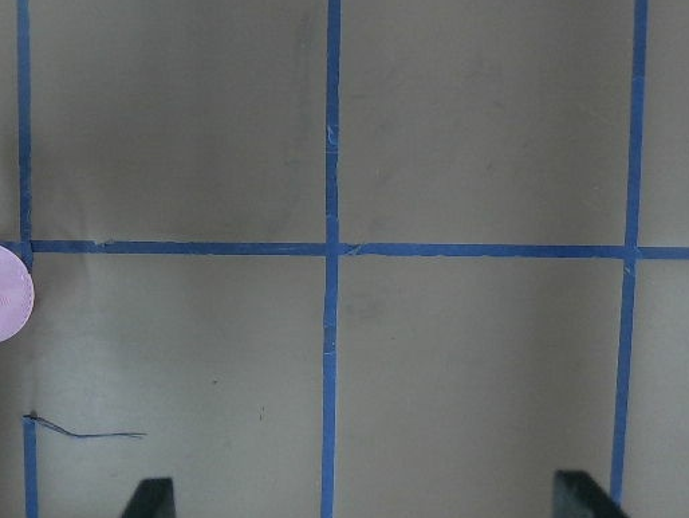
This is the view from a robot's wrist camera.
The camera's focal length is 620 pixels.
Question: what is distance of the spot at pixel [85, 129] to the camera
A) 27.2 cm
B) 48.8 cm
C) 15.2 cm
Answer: B)

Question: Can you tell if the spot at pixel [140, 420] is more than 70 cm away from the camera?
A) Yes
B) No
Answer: B)

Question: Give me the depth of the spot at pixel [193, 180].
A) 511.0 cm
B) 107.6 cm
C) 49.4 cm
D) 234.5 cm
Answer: C)

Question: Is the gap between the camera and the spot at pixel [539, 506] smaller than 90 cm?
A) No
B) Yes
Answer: B)

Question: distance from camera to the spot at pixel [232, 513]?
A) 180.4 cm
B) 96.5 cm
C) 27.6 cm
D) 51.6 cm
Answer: D)

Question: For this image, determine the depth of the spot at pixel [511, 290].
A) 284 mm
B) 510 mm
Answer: B)

